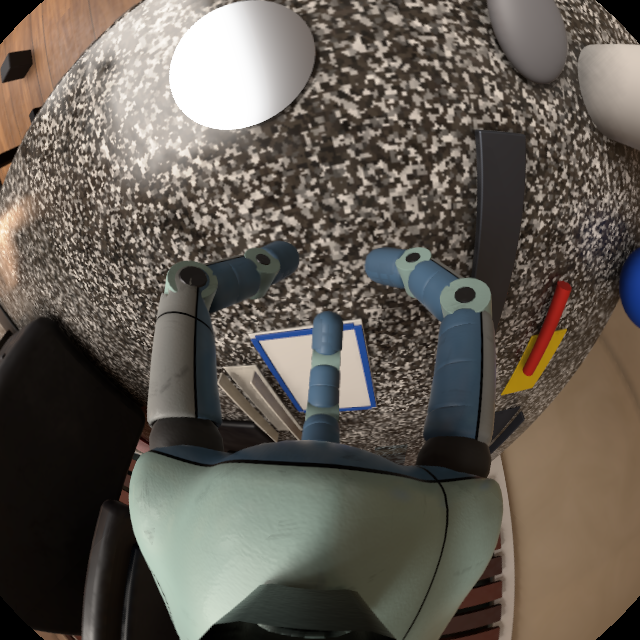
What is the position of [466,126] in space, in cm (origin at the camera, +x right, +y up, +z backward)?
(9.6, 12.7, -11.4)

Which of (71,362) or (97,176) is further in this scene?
(71,362)

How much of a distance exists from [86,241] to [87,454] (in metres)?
0.401

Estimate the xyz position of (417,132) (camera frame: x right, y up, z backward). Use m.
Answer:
(0.062, 0.120, -0.124)

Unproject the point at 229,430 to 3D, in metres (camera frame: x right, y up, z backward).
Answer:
(-0.176, -0.214, -0.441)

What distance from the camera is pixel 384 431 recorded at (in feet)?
1.382

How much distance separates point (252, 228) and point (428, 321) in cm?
18.1

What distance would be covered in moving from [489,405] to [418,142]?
0.522 ft

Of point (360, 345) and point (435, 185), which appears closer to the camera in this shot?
point (435, 185)

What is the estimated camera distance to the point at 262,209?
0.563ft

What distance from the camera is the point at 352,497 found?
23mm

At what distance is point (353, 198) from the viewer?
0.162 meters

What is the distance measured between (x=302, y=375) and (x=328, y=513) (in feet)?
0.946

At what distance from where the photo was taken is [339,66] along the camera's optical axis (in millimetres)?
99

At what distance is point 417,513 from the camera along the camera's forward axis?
0.084ft

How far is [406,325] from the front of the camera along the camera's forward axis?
0.240 m

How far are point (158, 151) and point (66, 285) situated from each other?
0.898 ft

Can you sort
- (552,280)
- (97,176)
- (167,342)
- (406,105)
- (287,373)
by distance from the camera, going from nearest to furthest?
(167,342)
(406,105)
(97,176)
(552,280)
(287,373)

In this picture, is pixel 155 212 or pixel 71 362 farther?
pixel 71 362

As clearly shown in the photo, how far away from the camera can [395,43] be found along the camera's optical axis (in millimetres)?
82

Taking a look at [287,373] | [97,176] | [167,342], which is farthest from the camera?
[287,373]

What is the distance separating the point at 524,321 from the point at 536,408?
0.319 metres

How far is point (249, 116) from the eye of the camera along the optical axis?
12.2cm
